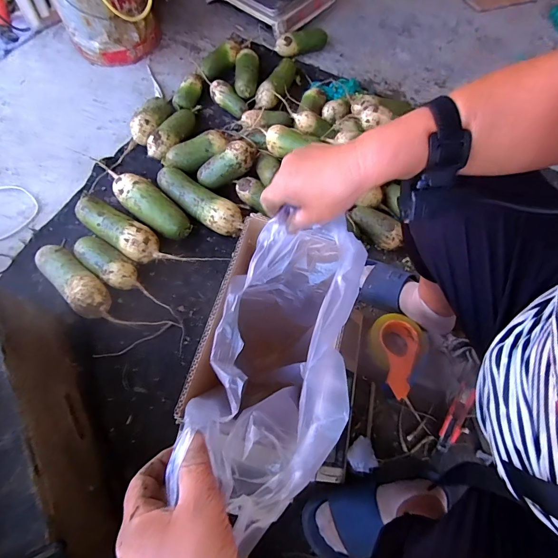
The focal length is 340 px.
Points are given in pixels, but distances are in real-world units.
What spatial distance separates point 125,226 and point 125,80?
0.560 meters

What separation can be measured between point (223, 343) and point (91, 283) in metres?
0.459

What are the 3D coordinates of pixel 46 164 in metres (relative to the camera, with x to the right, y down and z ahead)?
(-0.605, -0.299, 0.881)

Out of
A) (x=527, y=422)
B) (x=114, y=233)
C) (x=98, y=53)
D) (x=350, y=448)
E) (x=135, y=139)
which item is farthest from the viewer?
(x=98, y=53)

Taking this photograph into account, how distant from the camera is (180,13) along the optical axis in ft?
3.506

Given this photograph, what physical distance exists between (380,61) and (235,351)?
1.093 m

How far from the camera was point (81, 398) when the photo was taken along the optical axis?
25.65 inches

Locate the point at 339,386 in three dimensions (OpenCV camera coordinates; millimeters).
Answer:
(58, 103, 324)

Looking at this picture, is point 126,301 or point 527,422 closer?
point 527,422

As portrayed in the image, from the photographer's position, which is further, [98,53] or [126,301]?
[98,53]

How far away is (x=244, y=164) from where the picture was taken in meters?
0.817

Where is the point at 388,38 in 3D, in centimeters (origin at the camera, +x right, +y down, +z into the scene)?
(36.1, -79.7, 112.0)

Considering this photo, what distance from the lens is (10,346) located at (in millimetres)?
542

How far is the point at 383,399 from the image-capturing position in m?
0.703

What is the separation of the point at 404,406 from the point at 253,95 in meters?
0.852

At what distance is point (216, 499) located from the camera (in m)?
0.231

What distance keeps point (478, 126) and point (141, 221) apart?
0.701 metres

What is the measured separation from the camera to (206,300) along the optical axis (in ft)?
2.518

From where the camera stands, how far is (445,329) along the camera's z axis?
0.722 meters

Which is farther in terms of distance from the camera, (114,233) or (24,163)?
(24,163)

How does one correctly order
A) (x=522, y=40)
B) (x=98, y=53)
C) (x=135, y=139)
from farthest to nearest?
(x=522, y=40) → (x=98, y=53) → (x=135, y=139)

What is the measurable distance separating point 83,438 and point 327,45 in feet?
4.072

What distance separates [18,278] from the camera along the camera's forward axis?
29.19 inches
